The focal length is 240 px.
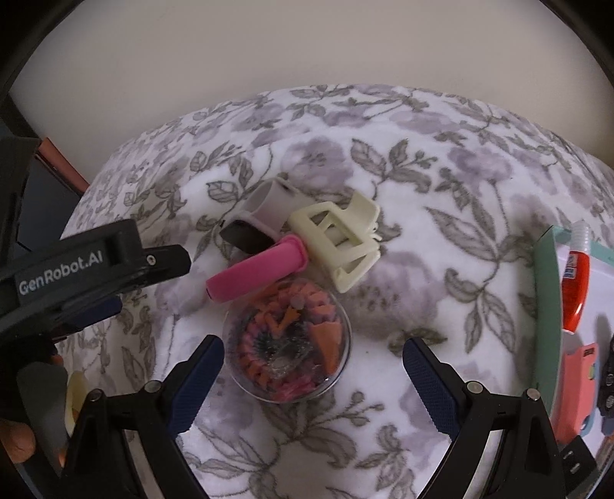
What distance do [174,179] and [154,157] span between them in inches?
5.53

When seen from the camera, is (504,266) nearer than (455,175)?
Yes

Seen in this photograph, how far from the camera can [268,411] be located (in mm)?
122

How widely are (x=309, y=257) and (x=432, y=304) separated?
3.05 inches

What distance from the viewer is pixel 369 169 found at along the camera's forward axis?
6.94 inches

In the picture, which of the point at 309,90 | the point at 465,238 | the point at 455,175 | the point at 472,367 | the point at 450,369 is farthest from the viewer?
the point at 309,90

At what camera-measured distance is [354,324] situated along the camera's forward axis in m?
0.133

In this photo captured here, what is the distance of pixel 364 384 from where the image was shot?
0.387ft

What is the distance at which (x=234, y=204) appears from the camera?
0.640 ft

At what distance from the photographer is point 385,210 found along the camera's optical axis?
0.158 meters

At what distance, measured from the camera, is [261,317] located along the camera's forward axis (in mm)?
124

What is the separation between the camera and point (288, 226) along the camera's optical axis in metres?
0.140

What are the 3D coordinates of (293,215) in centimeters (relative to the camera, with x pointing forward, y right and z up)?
(13.9, -1.1, 3.3)

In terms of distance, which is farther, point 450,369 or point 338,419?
point 338,419

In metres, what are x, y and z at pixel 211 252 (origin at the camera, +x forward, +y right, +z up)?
(0.180, -0.081, 0.015)

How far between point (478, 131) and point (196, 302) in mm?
316

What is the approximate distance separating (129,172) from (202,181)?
258mm
